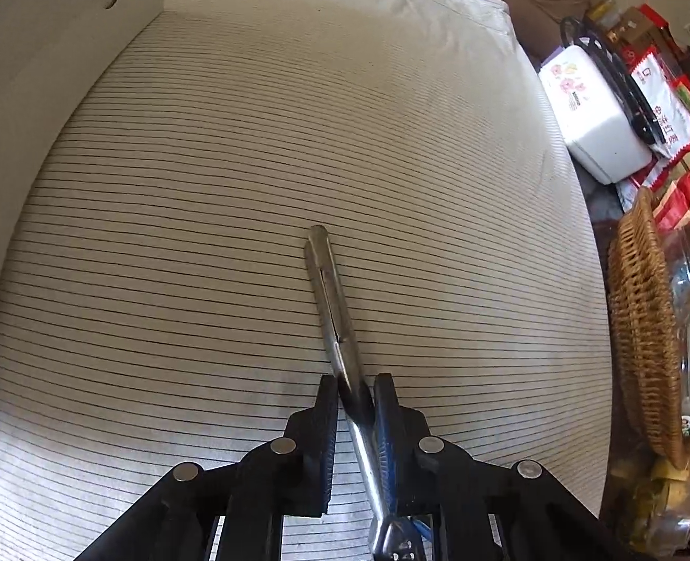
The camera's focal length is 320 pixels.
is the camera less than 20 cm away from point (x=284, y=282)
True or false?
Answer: true
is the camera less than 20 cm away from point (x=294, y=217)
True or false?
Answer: true
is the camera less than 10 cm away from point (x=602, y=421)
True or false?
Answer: false
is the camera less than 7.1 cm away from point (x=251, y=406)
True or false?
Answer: false
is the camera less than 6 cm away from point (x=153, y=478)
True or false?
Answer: false
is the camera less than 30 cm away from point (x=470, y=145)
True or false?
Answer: true
